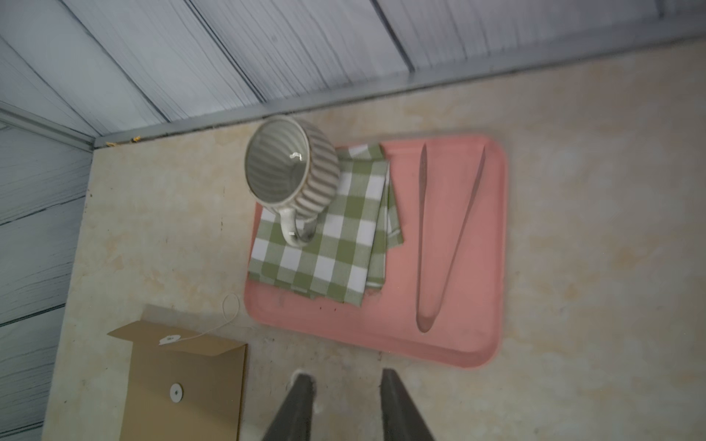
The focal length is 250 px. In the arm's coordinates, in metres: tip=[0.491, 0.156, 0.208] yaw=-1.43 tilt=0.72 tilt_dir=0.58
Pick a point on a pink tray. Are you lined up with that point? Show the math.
Pink tray: pixel (381, 335)
Spot straight below the gripper: (411, 314)
Gap right in the picture: about -0.033 m
Gap up in the picture: about -0.023 m
Picture right, in the arm's axes = (cos(yaw), sin(yaw)) = (cos(-1.43), sin(-1.43)) = (0.140, -0.990)
Picture up, in the arm's axes = (-sin(yaw), cos(yaw)) = (0.990, 0.140)
Move = gap right * picture right + gap up * picture up = -0.033 * (0.140, -0.990) + (-0.023) * (0.990, 0.140) = (-0.027, 0.029) m
Goal = tip + move = (0.491, 0.156) + (-0.027, 0.029) = (0.464, 0.185) m
Distance to move = sqrt((-0.027)^2 + 0.029^2) = 0.040 m
Lined up (within 0.02 m)? 0.040 >= 0.02, so no
